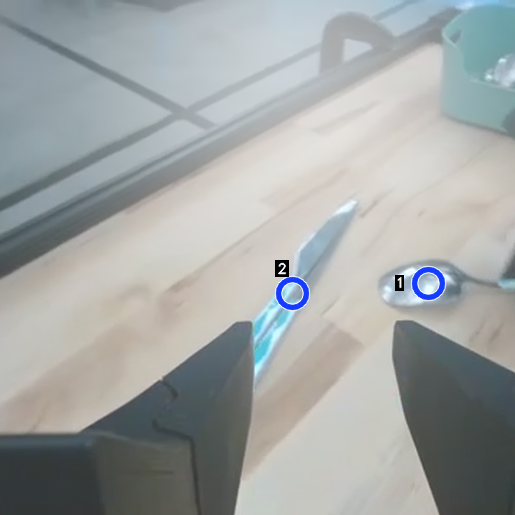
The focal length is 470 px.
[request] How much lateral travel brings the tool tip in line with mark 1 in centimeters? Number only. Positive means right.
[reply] 9
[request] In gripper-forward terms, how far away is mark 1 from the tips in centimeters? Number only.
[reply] 20
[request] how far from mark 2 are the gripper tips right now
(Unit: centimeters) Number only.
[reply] 21
